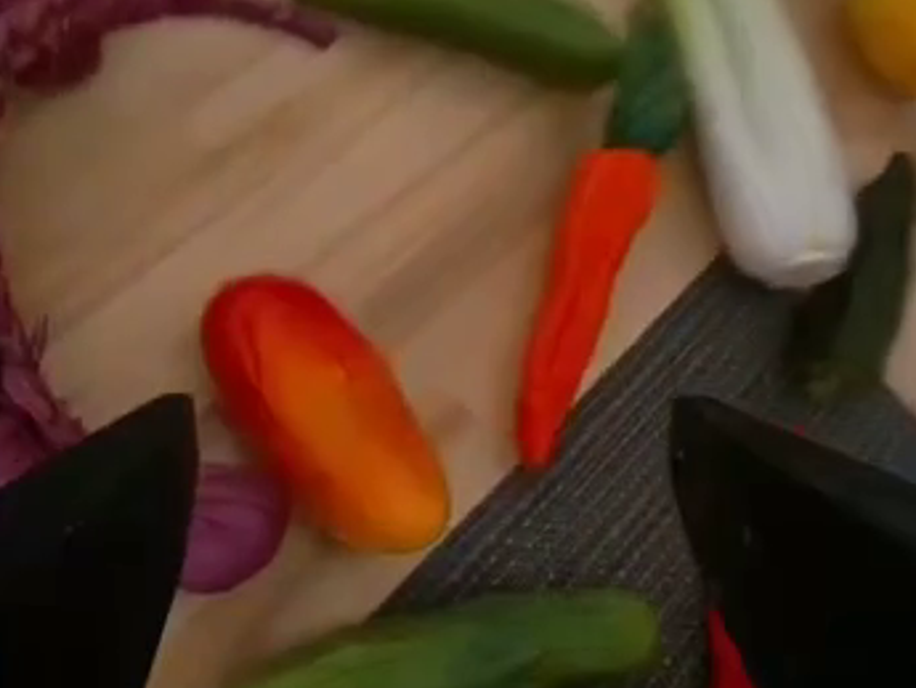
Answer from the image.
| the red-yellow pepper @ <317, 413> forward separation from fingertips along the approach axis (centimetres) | 16.4 |
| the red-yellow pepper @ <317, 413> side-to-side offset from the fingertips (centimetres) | left 2.7 |
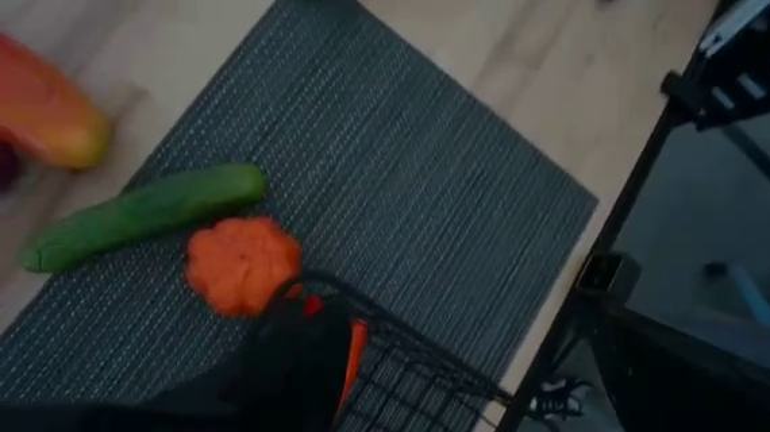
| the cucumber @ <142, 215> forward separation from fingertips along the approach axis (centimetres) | 19.5 |
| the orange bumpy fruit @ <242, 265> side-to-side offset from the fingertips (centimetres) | left 14.4 |
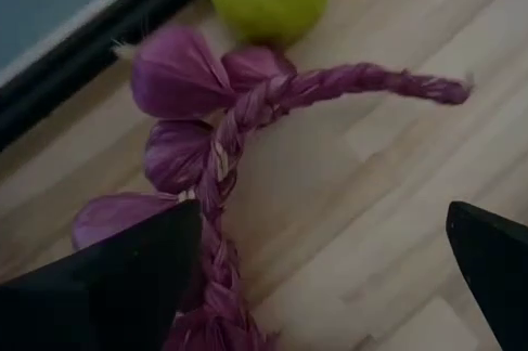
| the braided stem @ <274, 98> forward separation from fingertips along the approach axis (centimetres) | 7.7 |
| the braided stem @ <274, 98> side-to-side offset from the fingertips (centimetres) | left 2.2 |
